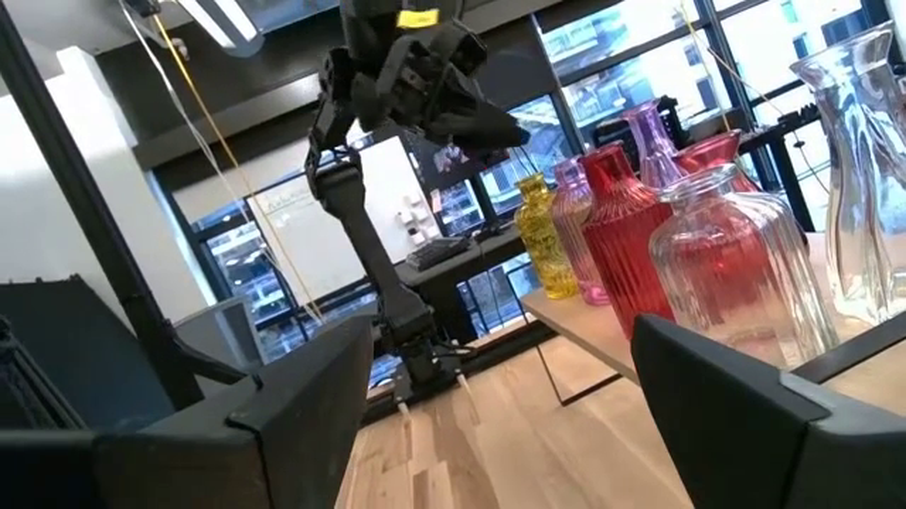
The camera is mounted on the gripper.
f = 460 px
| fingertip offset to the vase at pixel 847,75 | right by 15.9 centimeters, up by 5.9 centimeters and forward by 12.0 centimeters |
